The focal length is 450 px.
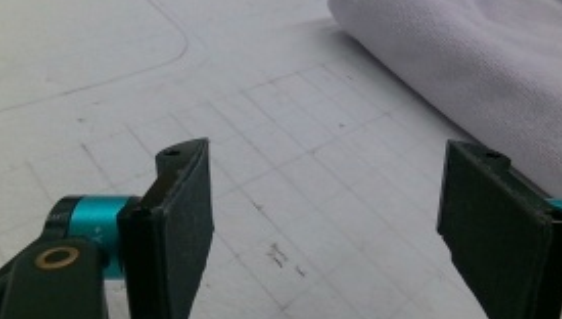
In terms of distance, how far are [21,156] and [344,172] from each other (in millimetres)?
125

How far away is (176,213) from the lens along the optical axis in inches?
3.07

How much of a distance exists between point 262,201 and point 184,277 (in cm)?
8.9

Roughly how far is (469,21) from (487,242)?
0.614 ft

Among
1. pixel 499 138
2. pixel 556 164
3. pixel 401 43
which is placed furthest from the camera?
pixel 401 43

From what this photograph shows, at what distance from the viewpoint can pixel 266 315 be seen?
0.454ft

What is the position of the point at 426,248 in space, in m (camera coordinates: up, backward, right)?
(-0.035, -0.172, 0.056)

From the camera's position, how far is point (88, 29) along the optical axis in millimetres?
225

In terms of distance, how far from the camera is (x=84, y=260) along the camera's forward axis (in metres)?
0.066

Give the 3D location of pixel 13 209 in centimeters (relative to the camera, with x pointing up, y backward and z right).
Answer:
(-1.6, -14.4, -8.7)

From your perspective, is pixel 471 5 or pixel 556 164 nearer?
pixel 556 164

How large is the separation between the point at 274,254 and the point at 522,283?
0.304ft

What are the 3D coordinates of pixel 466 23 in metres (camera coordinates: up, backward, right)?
(0.072, -0.233, 0.099)

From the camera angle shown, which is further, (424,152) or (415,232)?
(424,152)

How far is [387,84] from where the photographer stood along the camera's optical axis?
0.827ft

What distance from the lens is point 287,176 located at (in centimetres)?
18.3

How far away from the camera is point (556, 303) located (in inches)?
2.80

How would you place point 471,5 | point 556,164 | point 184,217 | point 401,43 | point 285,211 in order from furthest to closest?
1. point 471,5
2. point 401,43
3. point 556,164
4. point 285,211
5. point 184,217

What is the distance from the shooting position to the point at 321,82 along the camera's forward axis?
9.36 inches

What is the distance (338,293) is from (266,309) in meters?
0.026

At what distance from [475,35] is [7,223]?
0.222 m

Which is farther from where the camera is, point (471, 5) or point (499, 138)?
point (471, 5)

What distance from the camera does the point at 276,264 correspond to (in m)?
0.152
